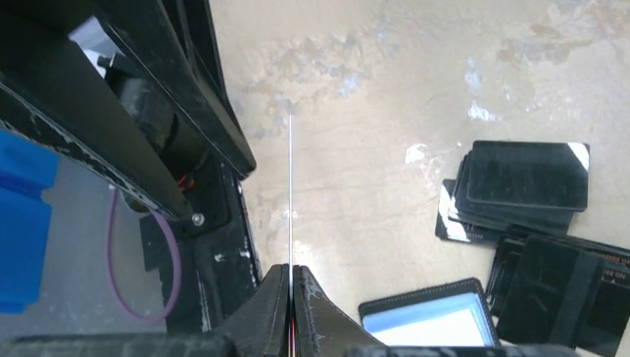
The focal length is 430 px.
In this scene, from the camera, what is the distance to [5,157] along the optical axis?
494 millimetres

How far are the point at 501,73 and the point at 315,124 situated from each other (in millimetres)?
185

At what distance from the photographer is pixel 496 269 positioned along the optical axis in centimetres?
34.1

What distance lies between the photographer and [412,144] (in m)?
0.413

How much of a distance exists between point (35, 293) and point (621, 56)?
2.197 ft

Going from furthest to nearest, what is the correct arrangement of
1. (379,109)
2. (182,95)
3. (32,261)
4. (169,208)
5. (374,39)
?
(32,261) > (374,39) > (379,109) > (169,208) > (182,95)

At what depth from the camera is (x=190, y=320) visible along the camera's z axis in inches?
16.61

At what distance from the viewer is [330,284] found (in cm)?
39.4

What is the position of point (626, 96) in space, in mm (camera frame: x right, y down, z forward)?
(257, -67, 362)

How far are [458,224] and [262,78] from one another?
0.279m

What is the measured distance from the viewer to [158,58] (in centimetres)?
11.2

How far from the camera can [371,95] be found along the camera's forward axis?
0.447 metres

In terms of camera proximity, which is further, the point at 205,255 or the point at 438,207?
the point at 205,255

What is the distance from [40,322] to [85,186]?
0.175 meters

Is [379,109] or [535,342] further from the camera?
[379,109]

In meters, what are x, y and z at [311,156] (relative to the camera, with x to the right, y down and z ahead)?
(-0.005, -0.023, 0.448)

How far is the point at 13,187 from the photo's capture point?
510 millimetres
